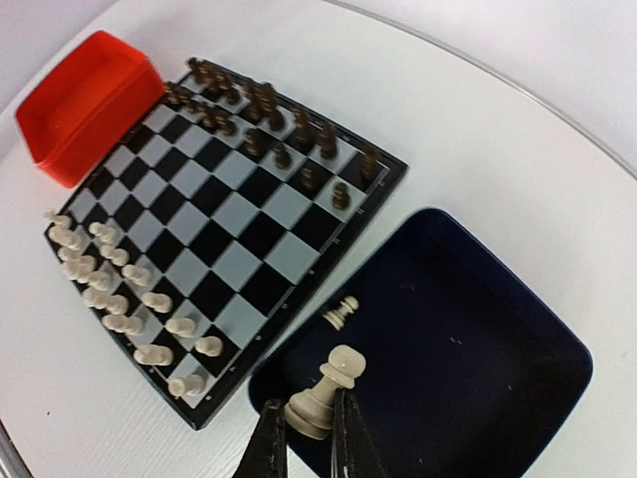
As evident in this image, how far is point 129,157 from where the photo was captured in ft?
1.07

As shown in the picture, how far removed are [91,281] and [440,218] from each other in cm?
29.2

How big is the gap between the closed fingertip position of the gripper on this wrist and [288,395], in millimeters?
168

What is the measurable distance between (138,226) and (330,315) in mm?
195

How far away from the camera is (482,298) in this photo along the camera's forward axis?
0.822 ft

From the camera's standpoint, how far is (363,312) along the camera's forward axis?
26.3 cm

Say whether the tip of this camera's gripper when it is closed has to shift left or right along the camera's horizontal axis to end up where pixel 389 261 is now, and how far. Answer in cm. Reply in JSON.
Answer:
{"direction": "right", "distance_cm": 6.4}

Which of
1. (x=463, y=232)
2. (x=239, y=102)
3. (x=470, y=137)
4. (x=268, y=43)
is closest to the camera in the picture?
(x=463, y=232)

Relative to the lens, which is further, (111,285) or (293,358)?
(111,285)

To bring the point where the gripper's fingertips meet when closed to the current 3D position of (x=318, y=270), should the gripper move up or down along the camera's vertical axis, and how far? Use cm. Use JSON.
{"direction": "up", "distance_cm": 2.8}

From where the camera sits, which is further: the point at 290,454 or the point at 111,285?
the point at 111,285

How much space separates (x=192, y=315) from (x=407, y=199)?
0.680ft

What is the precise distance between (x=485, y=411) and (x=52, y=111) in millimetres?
652

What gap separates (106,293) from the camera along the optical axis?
24.9cm

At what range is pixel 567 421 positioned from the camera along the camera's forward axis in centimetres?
20.9

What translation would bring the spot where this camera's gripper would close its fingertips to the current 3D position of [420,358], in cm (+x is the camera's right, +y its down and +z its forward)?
(8.5, 4.0, 15.3)

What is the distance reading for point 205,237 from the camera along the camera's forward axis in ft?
0.93

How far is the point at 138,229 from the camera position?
294mm

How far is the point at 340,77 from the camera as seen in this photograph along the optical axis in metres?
0.35

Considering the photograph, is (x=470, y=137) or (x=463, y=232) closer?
(x=463, y=232)

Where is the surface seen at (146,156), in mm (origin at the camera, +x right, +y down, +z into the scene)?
(-171, -86, 322)

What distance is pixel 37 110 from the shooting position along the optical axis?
371 millimetres

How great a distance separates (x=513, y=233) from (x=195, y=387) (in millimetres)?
296

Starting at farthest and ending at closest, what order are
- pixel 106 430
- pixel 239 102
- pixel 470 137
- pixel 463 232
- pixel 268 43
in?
pixel 268 43
pixel 239 102
pixel 470 137
pixel 106 430
pixel 463 232

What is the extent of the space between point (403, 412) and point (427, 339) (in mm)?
61

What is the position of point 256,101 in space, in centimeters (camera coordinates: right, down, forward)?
(-5.2, -13.1, 30.4)

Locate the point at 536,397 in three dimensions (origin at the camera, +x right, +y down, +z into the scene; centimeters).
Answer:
(18.0, 12.7, 21.3)
